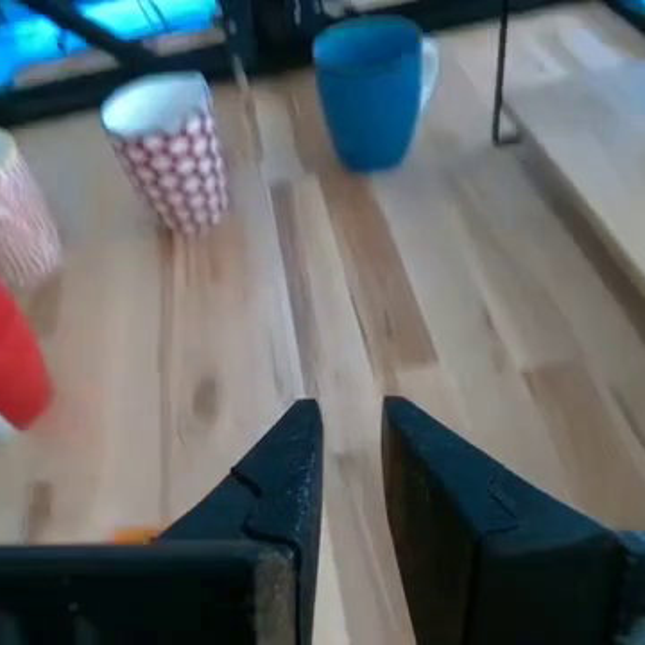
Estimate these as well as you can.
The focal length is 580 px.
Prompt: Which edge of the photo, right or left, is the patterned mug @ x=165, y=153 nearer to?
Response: Left

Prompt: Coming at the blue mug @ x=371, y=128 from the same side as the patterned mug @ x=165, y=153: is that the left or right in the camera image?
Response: Left

